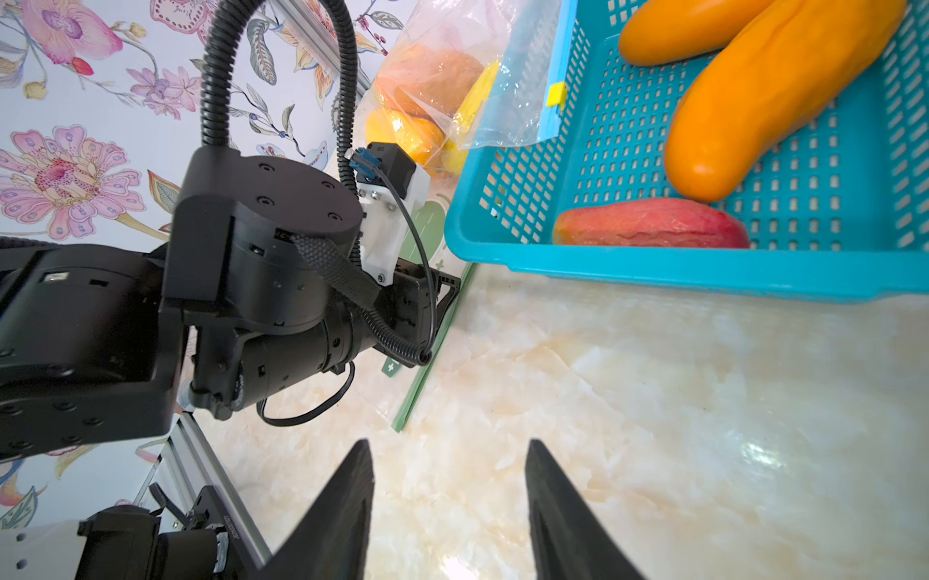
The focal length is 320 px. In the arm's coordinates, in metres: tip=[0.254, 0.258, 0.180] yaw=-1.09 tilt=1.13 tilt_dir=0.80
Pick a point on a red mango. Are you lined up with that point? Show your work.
Red mango: pixel (651, 228)
Where the gripper would land if lowered straight down: (598, 486)
Offset right in the picture ≈ 0.074 m
Offset up in the picture ≈ 0.132 m
Picture right, in the arm's axes = (cos(yaw), sin(yaw)) = (cos(-1.09), sin(-1.09)) = (0.462, -0.887)
Picture up, in the arm's axes = (-sin(yaw), cos(yaw)) = (0.887, 0.462)
Move = offset right × picture right + offset up × picture up = 0.074 × (0.462, -0.887) + 0.132 × (0.887, 0.462) = (0.151, -0.005) m
Goal = tip + move = (0.254, 0.258) + (0.151, -0.005) = (0.405, 0.253) m
Length of the move = √(0.151² + (-0.005)²) = 0.151 m
Lined up (within 0.02 m)? 0.151 ≥ 0.02, so no
